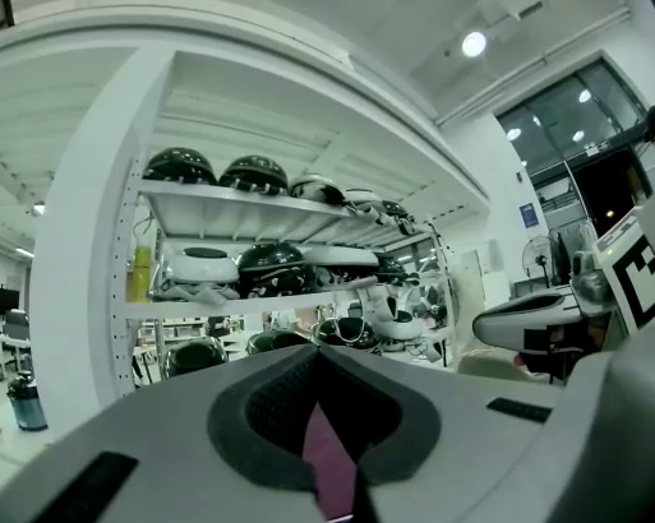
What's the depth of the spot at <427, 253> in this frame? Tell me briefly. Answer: From the viewpoint of this photo, the spot at <427, 253> is 5178mm away.
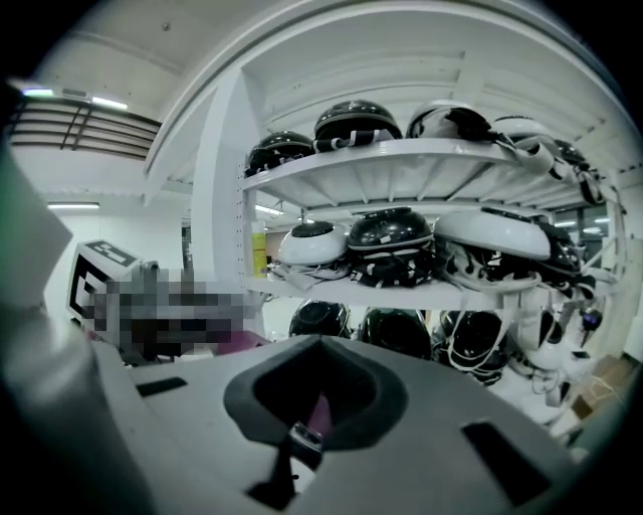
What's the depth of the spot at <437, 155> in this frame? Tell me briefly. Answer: From the viewpoint of this photo, the spot at <437, 155> is 304mm away.
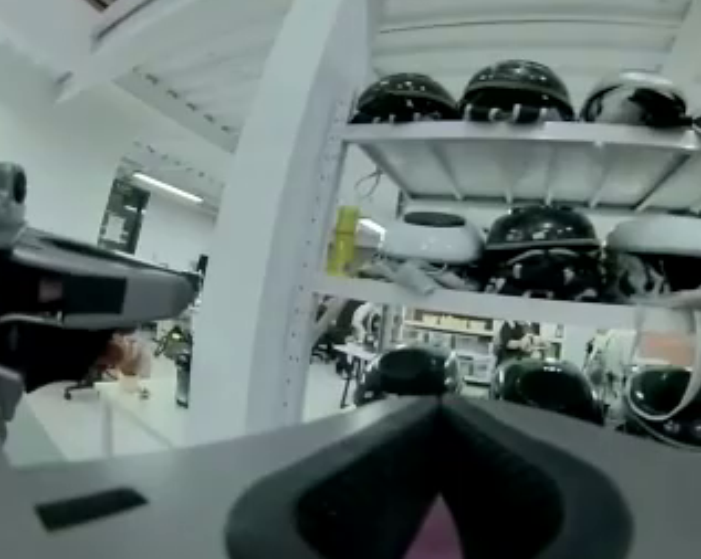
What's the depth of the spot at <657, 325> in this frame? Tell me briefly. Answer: From the viewpoint of this photo, the spot at <657, 325> is 480mm away.
